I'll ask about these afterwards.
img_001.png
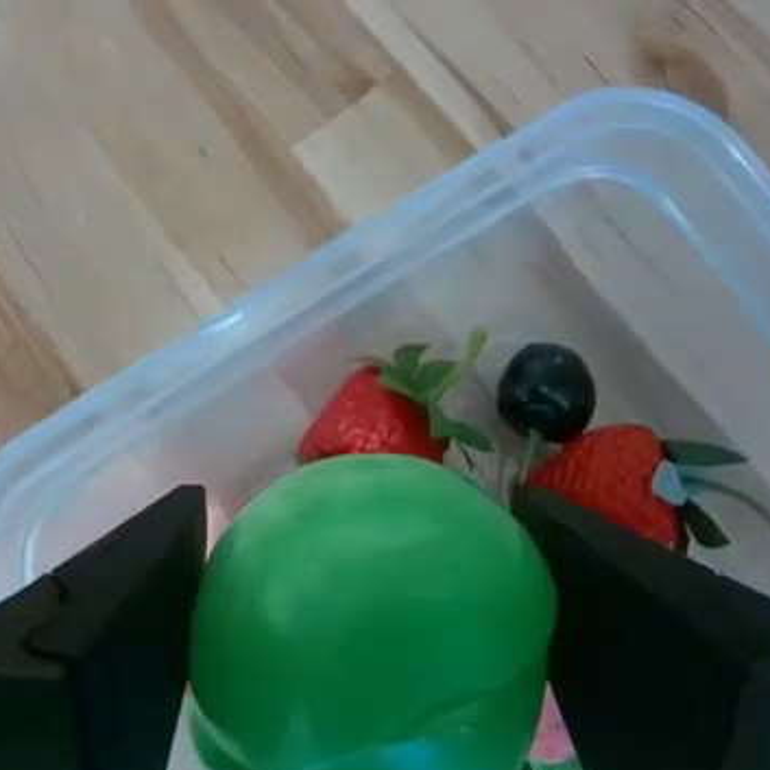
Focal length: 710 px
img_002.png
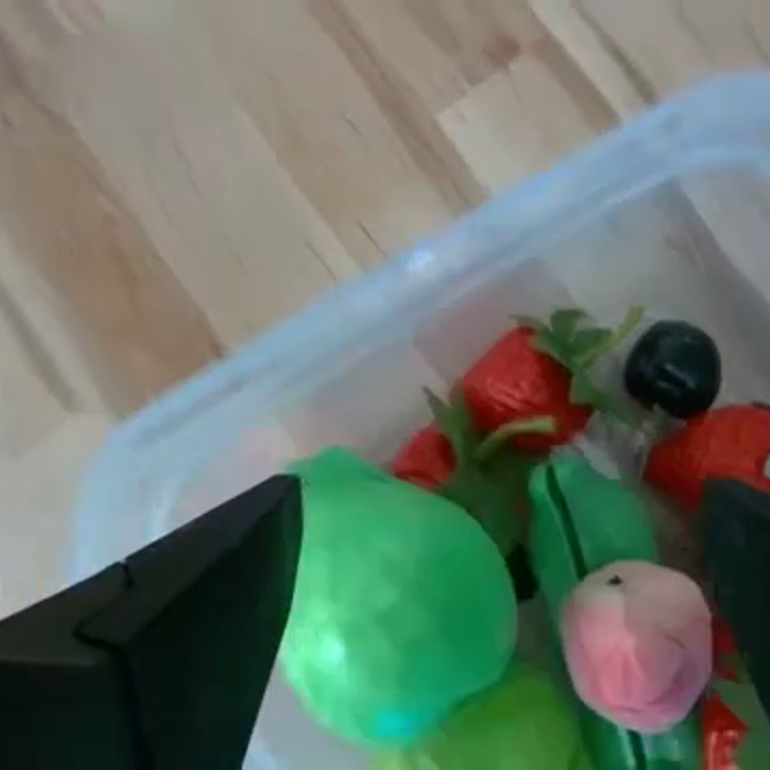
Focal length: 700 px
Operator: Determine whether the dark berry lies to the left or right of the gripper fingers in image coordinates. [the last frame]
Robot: right
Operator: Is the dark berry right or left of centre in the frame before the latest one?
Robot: right
